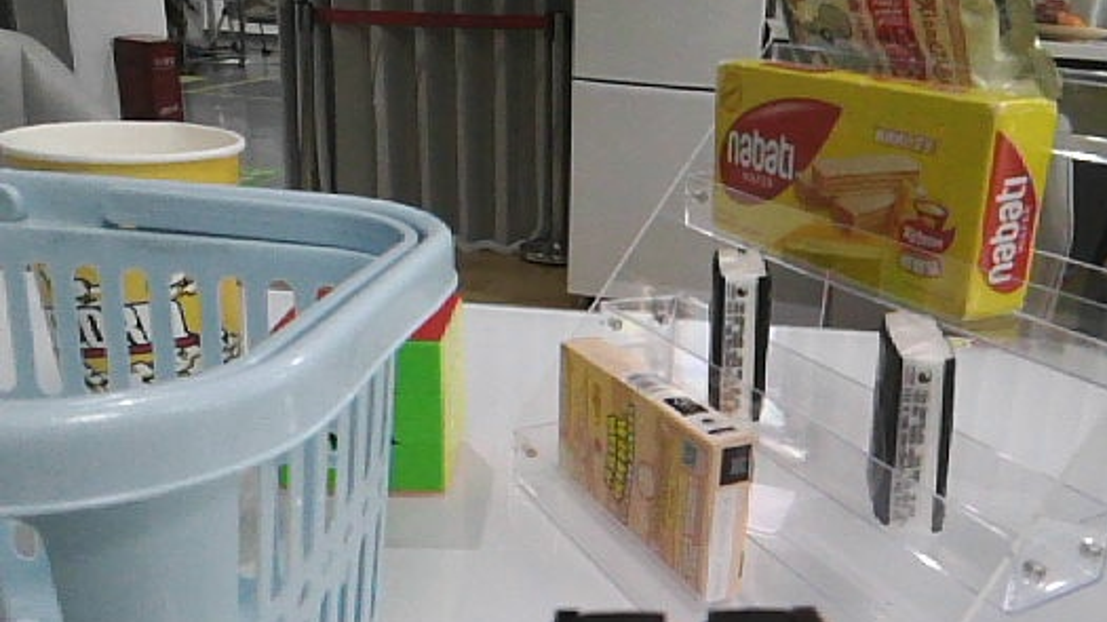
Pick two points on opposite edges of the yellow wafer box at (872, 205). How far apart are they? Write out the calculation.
Physical size ≈ 9.2 cm
Opposite edges: (862, 283), (890, 79)
Size in the image = √((890 - 862)² + (283 - 79)²) = 206 px
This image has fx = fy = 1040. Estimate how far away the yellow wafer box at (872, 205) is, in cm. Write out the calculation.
Distance = focal length · physical size / size in the image = 1040 · 9.2 / 206 = 46.4 cm
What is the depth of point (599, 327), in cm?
59.5
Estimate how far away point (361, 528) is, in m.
0.367
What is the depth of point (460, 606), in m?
0.480
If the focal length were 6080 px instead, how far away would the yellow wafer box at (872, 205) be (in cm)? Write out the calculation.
Distance = focal length · physical size / size in the image = 6080 · 9.2 / 206 = 271.5 cm
